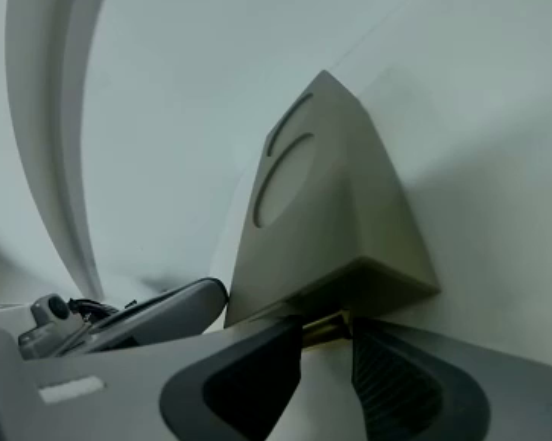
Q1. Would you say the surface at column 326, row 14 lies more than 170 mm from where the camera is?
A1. Yep.

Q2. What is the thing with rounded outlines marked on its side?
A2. It is a grey-beige angular block that narrows to a point at the top.

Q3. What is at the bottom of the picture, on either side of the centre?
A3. They are the dark, rubbery-looking fingers of a gripper.

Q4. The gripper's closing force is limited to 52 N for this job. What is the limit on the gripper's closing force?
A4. 52 N

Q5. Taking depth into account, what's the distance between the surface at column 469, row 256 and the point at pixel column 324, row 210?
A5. 75 mm.

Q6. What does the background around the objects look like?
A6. It is plain, smooth and pale, with soft shadows and a curved pale edge on the left.

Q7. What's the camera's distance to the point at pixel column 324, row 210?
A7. 102 mm.

